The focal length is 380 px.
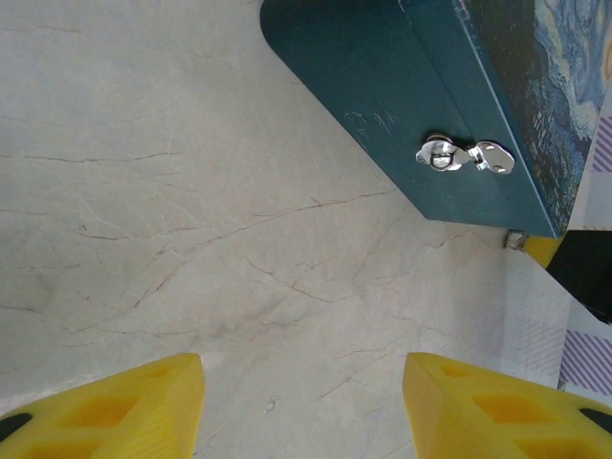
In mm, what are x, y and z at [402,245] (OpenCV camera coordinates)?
(61, 9, 227)

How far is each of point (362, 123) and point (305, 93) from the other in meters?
0.029

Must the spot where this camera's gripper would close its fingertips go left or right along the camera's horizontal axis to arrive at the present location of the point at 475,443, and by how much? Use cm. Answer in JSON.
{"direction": "right", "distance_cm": 2.7}

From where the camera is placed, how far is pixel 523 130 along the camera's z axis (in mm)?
134

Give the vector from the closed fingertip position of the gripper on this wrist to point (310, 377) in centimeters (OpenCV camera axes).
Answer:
(0.4, 3.7, 9.3)

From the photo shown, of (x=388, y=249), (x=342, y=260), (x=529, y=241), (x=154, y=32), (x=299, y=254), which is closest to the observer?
(x=154, y=32)

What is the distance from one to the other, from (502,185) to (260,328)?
0.122m

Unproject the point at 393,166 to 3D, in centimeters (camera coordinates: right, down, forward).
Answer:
(4.8, -3.3, 19.4)

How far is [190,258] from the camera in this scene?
0.134 m

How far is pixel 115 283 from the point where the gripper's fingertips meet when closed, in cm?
6.7

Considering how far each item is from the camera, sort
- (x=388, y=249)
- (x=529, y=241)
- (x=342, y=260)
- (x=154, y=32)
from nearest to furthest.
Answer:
(x=154, y=32) < (x=342, y=260) < (x=388, y=249) < (x=529, y=241)

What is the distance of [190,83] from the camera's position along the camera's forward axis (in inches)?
4.94

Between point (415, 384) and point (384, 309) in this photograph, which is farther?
point (384, 309)

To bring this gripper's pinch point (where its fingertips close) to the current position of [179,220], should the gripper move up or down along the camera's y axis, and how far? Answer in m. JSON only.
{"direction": "up", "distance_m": 0.039}

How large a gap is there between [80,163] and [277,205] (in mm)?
74

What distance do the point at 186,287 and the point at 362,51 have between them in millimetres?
101

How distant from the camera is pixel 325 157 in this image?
0.173 meters

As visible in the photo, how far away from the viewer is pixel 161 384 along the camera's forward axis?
0.237 feet

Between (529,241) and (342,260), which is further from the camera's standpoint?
(529,241)

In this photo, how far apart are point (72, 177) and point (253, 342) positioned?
0.306ft

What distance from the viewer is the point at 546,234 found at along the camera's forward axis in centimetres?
18.7

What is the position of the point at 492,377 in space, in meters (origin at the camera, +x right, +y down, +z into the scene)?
(0.039, 0.029, 0.075)

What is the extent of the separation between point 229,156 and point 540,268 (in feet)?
1.426

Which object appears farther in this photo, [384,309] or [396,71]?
[384,309]

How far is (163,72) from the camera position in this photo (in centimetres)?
11.9

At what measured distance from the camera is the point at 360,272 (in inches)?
7.96

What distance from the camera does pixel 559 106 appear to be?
6.26 inches
